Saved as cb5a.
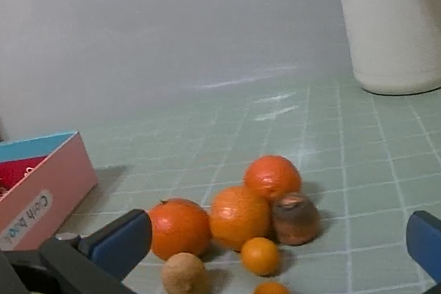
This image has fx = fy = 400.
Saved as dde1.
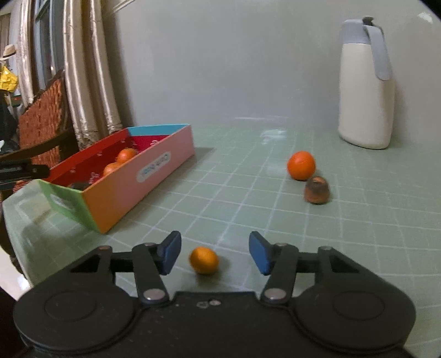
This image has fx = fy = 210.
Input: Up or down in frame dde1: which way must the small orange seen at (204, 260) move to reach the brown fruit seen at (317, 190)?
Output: up
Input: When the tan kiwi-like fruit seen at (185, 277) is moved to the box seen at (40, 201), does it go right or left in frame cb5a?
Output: left
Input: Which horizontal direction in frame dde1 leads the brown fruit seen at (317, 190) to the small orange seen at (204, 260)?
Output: left
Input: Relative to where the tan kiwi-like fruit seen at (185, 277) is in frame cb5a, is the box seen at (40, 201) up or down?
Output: up
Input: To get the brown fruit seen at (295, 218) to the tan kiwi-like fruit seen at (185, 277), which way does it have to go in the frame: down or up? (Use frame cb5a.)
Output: down
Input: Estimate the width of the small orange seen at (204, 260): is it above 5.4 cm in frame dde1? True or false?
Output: false
